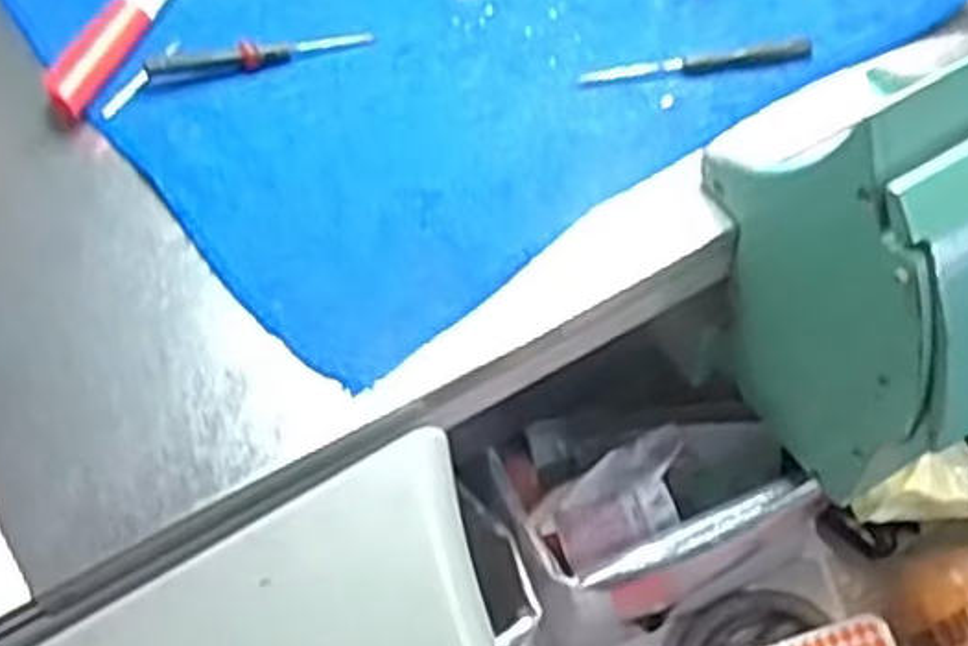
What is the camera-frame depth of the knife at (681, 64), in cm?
39.3
